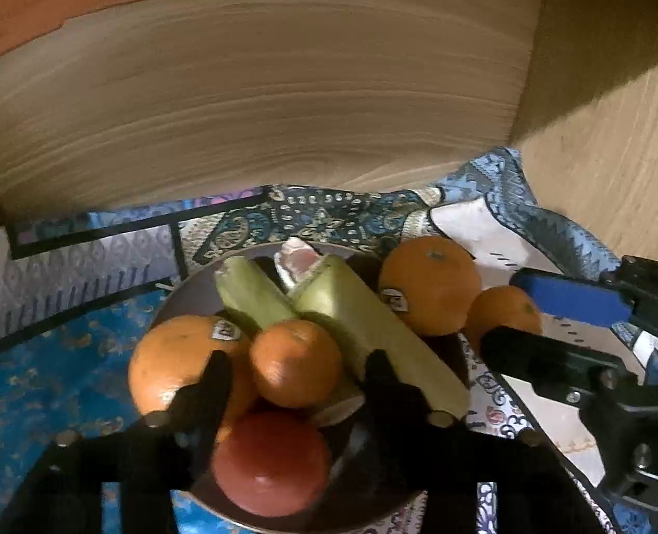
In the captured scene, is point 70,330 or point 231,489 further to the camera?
point 70,330

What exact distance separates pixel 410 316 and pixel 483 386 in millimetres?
85

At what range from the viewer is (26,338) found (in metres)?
0.115

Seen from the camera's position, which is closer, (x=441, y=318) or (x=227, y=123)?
(x=441, y=318)

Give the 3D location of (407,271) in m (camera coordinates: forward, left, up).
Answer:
(0.172, -0.043, -0.002)

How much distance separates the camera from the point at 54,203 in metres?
0.160

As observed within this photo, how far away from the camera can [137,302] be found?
0.195 meters

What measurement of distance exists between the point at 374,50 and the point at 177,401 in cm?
25.1

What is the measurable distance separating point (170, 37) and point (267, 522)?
26.2 cm

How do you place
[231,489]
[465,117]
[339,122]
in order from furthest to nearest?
[465,117]
[339,122]
[231,489]

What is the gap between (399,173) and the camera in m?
0.306

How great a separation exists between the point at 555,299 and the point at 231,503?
0.169 m

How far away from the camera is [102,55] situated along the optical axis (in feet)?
0.394

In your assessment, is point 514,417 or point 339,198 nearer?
point 514,417

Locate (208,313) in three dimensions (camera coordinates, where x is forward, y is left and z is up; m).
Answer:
(0.195, 0.077, -0.030)

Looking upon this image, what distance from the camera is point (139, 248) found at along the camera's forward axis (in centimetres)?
19.5

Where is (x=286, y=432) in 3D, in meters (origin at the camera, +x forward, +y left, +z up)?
(0.115, 0.016, -0.066)

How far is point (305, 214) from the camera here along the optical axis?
0.256 meters

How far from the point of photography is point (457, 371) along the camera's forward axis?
0.174m

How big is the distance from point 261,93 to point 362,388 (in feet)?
0.630

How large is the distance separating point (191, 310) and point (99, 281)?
7.0 centimetres

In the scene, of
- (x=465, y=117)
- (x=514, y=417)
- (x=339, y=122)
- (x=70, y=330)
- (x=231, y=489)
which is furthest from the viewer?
(x=465, y=117)

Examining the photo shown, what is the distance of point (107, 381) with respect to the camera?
0.158 meters
